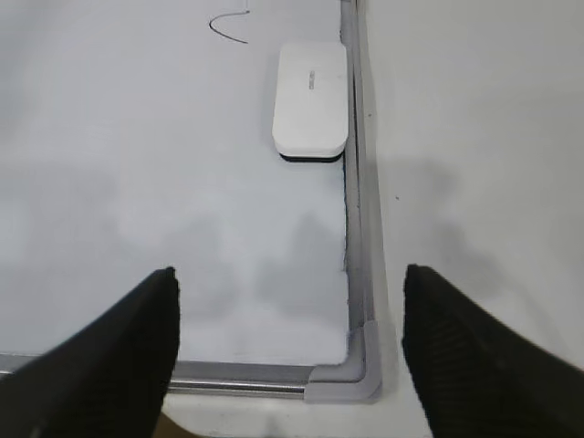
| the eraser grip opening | 6.2 cm |
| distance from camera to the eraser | 38.0 cm |
